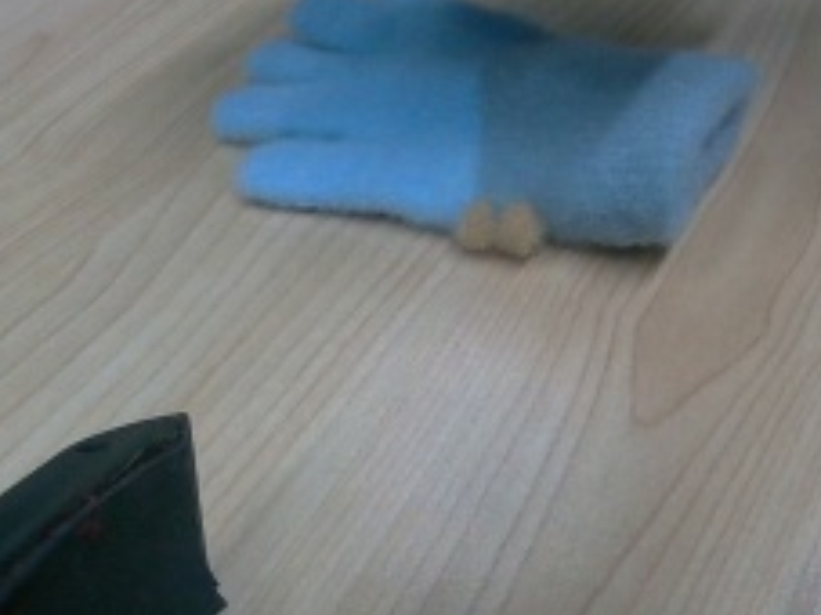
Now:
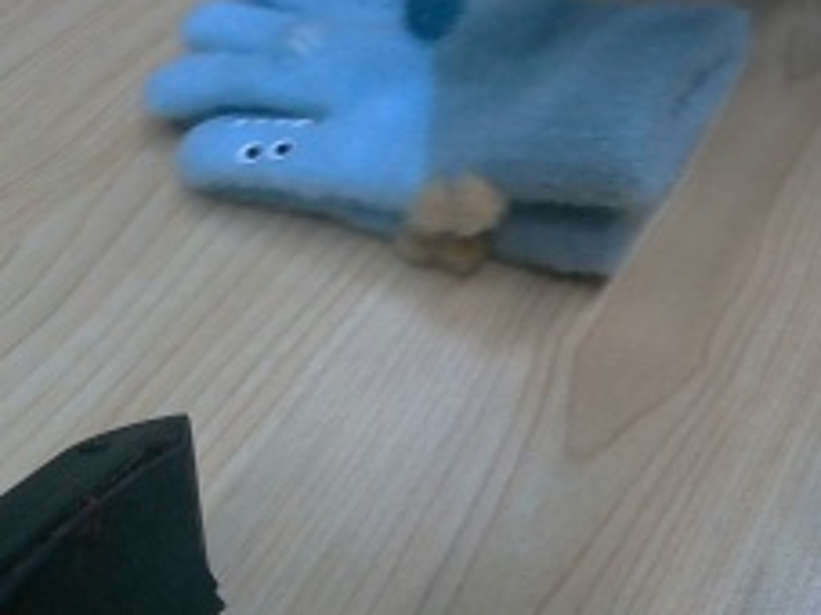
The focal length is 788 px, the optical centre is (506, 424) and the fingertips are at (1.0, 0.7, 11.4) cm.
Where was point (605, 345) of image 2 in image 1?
[667, 316]
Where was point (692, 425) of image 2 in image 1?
[758, 389]
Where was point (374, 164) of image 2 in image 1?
[425, 183]
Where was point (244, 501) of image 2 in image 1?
[312, 476]
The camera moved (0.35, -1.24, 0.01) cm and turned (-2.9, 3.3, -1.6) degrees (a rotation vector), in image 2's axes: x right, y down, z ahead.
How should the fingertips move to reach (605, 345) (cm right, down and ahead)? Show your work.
Same point in image 1: (667, 316)
Lens distortion: small
With the camera's turn undone = (667, 316) rotated by (2.9, -3.3, 1.6) degrees = (625, 280)
Shift in y = 280 - 345 = -65 px
Pixels from centre = 280 - 424 = -144 px
Depth = (focal length * move down - pixels from centre * move ahead) / shift = (788 * (-1.24) - (-144) * 0.01) / (-65) = (-977.12 - (-1.44)) / (-65) = -975.68 / (-65) = 15.0 cm
Right of the camera = (x - centre x) * depth / focal length = (605 - 506) * 15.0 / 788 = 1.9 cm
Down from the camera = (y - centre y) * depth / focal length = (345 - 424) * 15.0 / 788 = -1.5 cm
From the fingertips = (right, down, depth) - fingertips = (1.9, -1.5, 15.0) - (1.0, 0.7, 11.4) = (0.9, -2.2, 3.6) cm
Between the fingers? no
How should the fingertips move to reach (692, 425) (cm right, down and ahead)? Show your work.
Same point in image 1: (758, 389)
Lens distortion: small
With the camera's turn undone = (758, 389) rotated by (2.9, -3.3, 1.6) degrees = (711, 356)
Shift in y = 356 - 425 = -69 px
Pixels from centre = 356 - 424 = -68 px
Depth = (focal length * move down - pixels from centre * move ahead) / shift = (788 * (-1.24) - (-68) * 0.01) / (-69) = (-977.12 - (-0.68)) / (-69) = -976.44 / (-69) = 14.2 cm
Right of the camera = (x - centre x) * depth / focal length = (692 - 506) * 14.2 / 788 = 3.4 cm
Down from the camera = (y - centre y) * depth / focal length = (425 - 424) * 14.2 / 788 = 0.0 cm
From the fingertips = (right, down, depth) - fingertips = (3.4, 0.0, 14.2) - (1.0, 0.7, 11.4) = (2.4, -0.7, 2.8) cm
Between the fingers? no
